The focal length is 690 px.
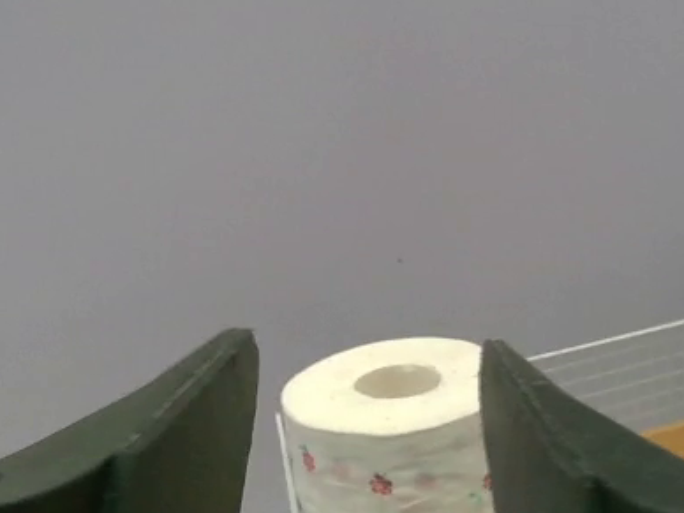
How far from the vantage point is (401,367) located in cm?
34.2

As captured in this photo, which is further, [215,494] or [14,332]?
[14,332]

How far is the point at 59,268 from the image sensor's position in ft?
2.00

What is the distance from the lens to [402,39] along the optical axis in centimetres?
61.8

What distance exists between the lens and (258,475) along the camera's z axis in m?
0.68

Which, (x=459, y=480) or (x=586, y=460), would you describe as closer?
(x=586, y=460)

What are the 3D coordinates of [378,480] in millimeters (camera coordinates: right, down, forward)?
(16, 97, 298)

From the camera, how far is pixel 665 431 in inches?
17.74

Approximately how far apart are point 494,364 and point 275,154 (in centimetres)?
51.3

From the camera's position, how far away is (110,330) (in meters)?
0.63

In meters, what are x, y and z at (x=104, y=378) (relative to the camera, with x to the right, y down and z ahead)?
(-0.212, 0.110, 0.633)

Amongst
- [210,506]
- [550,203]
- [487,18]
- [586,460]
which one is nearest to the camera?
[586,460]

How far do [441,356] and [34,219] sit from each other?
0.41 meters

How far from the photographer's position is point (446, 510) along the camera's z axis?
0.959 feet

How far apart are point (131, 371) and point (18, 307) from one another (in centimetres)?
10.9

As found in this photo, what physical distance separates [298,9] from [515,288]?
335mm

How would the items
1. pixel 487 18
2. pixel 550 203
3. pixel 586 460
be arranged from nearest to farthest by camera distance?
pixel 586 460 → pixel 487 18 → pixel 550 203

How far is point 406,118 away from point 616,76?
0.22 meters

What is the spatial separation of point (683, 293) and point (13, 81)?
0.68 meters

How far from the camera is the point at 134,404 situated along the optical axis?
0.342 feet

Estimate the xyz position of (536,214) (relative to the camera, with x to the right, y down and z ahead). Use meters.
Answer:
(0.194, -0.042, 0.677)

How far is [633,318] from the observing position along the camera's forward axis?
0.72 meters

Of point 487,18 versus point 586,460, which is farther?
point 487,18
